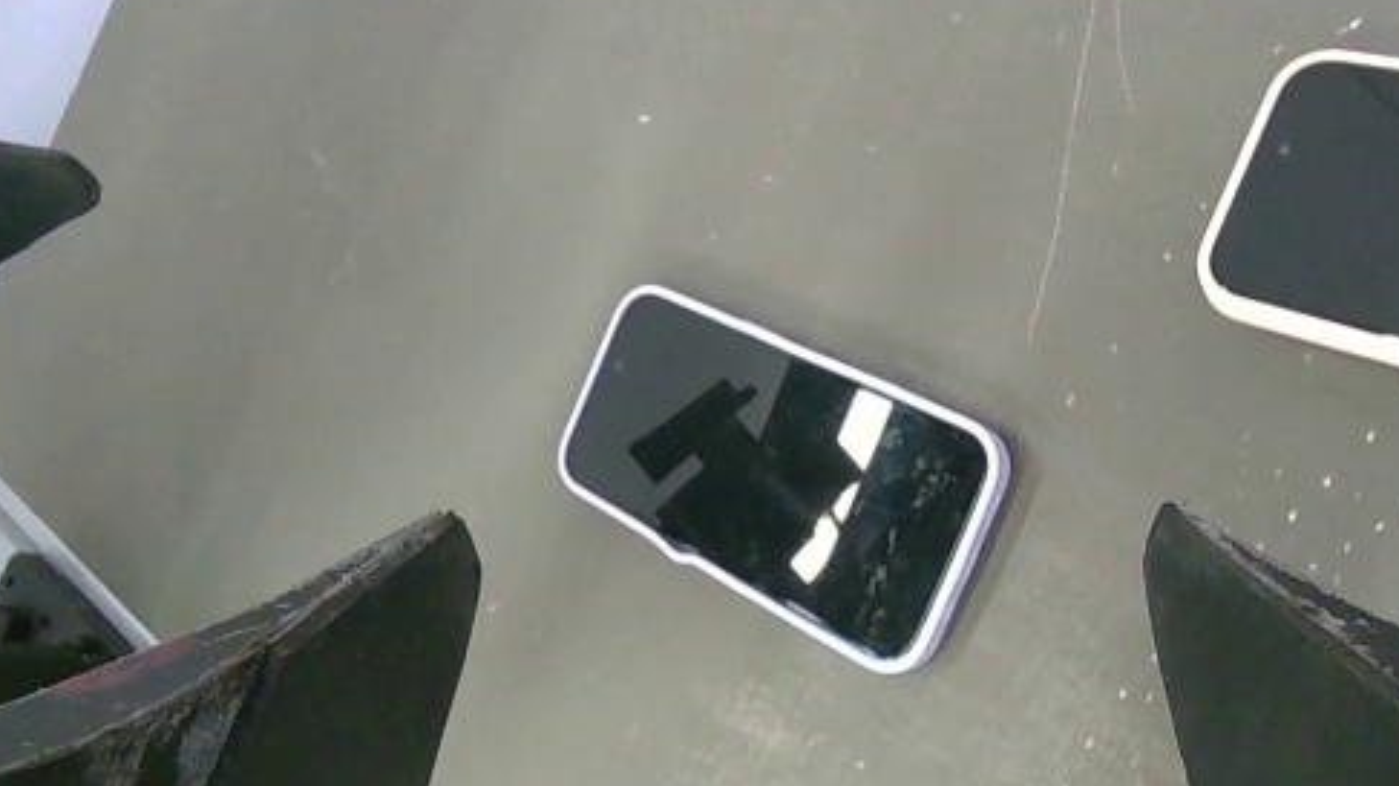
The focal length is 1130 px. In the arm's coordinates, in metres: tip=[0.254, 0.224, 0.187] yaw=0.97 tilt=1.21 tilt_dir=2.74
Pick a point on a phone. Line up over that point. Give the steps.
Phone: pixel (772, 464)
Spot straight below the gripper: (1129, 628)
Error right in the picture ~ -0.101 m
Error up in the picture ~ 0.052 m
Picture right, in the arm's axes = (cos(yaw), sin(yaw)) = (cos(0.97), sin(0.97)) = (0.565, 0.825)
Picture up, in the arm's axes = (-sin(yaw), cos(yaw)) = (-0.825, 0.565)
Move = error right * picture right + error up * picture up = -0.101 * (0.565, 0.825) + 0.052 * (-0.825, 0.565) = (-0.100, -0.054) m
Goal = tip + move = (0.254, 0.224) + (-0.100, -0.054) = (0.154, 0.170) m
Distance to move = sqrt((-0.100)**2 + (-0.054)**2) = 0.114 m
Lined up before moving (within 0.02 m)? 0.114 >= 0.02, so no
